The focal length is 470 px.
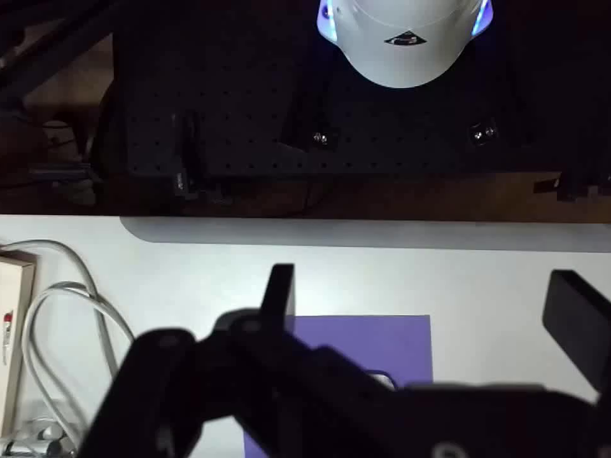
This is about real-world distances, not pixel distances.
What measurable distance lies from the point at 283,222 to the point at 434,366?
0.887 ft

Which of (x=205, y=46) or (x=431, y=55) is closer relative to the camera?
(x=431, y=55)

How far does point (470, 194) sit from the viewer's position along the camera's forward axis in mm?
1205

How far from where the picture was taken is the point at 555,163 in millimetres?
522

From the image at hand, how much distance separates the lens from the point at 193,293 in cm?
64.4

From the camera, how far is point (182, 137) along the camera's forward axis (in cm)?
57.0

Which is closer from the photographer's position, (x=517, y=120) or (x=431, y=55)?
(x=431, y=55)

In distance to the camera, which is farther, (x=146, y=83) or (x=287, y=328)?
(x=146, y=83)

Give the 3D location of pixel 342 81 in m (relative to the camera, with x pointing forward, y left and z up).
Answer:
(0.553, -0.044, 0.175)

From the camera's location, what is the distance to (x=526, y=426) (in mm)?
84

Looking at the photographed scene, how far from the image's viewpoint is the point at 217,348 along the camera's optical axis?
115 mm

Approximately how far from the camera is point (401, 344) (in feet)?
1.962

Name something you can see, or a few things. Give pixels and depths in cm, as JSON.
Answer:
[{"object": "shallow wooden tray", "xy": [17, 355], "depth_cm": 68.1}, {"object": "purple mat", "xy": [365, 343], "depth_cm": 60.6}]

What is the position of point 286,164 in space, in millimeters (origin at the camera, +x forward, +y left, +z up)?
(572, 23, 79)

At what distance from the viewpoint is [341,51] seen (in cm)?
55.3

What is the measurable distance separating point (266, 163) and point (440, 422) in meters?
0.517

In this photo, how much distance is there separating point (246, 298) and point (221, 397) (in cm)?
52.1

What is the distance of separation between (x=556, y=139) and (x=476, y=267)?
177 mm
